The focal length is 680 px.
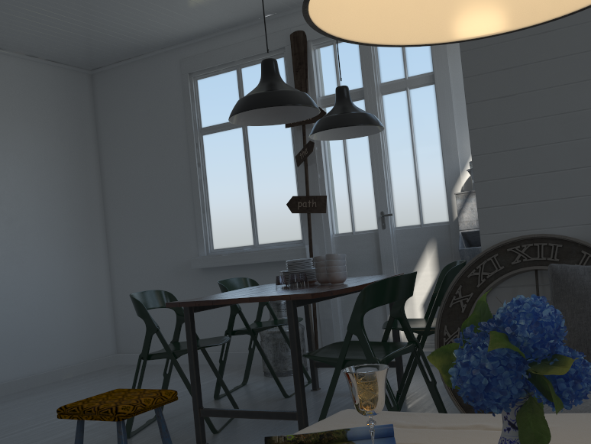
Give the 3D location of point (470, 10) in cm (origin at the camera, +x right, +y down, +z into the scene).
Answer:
(37, -45, 145)

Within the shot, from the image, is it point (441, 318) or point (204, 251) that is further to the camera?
point (204, 251)

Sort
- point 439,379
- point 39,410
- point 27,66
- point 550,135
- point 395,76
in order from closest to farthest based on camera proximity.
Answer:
point 550,135, point 439,379, point 39,410, point 395,76, point 27,66

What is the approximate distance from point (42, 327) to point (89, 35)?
3209 mm

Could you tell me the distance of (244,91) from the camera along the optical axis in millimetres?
7460

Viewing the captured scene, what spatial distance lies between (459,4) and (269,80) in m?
3.34

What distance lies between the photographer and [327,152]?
274 inches

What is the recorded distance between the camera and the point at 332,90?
692 cm

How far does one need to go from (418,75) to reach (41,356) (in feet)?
16.3

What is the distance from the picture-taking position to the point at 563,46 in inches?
140

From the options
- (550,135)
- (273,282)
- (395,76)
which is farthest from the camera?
(273,282)

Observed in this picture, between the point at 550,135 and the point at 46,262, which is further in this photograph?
the point at 46,262

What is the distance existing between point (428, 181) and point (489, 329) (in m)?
5.49

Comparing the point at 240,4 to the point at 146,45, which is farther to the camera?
the point at 146,45

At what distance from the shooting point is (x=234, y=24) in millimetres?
7328

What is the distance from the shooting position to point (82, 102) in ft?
27.4

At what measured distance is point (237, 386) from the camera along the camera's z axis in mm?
6116

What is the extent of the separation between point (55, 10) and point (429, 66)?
141 inches

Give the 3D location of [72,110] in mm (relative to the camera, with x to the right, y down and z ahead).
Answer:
(-2683, -1343, 8203)

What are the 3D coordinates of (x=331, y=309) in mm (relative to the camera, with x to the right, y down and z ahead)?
(370, 886, 6874)

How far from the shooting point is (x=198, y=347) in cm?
463

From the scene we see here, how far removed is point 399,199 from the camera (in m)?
6.58

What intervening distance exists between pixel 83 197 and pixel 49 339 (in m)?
1.75
